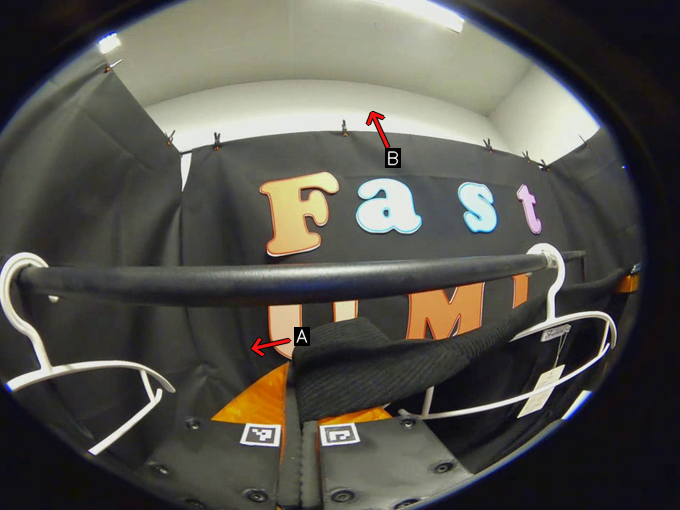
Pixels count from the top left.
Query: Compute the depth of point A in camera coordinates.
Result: 25.7 inches
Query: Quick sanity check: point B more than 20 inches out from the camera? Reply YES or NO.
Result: YES
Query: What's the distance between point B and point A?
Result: 53.5 inches
